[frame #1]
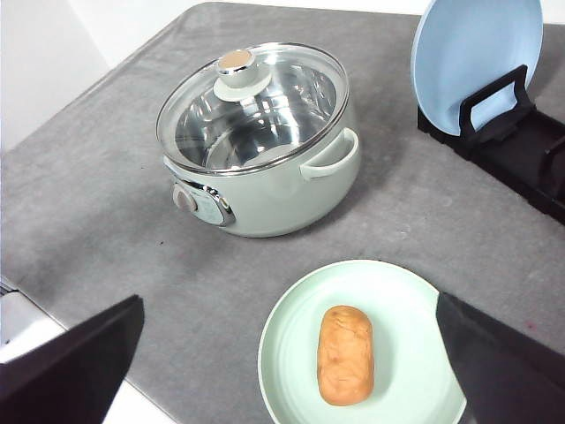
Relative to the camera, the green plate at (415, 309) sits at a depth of 41.4 cm.
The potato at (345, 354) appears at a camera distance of 35.8 cm.
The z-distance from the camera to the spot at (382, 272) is 43.5 cm.
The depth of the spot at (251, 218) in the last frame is 46.4 cm.
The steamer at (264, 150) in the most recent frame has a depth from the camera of 59.3 cm.
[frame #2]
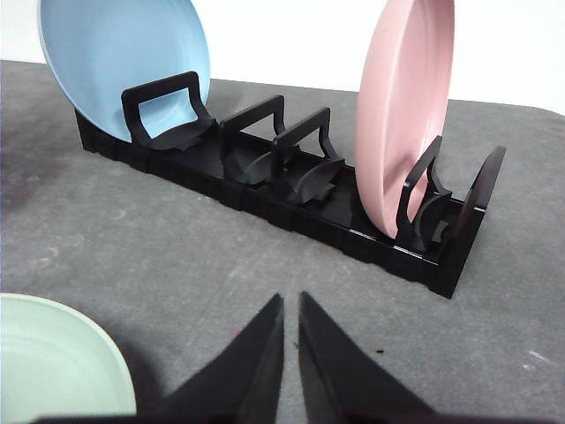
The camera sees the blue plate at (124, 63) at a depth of 42.6 cm.
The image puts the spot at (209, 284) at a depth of 28.8 cm.
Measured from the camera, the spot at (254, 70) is 68.6 cm away.
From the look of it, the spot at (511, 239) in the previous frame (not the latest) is 44.6 cm from the camera.
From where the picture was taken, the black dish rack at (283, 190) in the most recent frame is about 35.0 cm away.
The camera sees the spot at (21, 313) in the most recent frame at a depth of 22.8 cm.
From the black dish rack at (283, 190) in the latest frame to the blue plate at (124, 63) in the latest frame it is 23.1 cm.
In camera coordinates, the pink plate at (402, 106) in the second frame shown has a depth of 35.5 cm.
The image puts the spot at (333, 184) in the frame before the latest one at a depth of 45.7 cm.
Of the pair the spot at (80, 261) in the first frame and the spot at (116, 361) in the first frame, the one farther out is the spot at (80, 261) in the first frame.
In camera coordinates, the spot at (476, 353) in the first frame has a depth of 9.0 cm.
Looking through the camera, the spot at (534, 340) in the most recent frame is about 26.8 cm away.
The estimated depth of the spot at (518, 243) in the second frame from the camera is 35.9 cm.
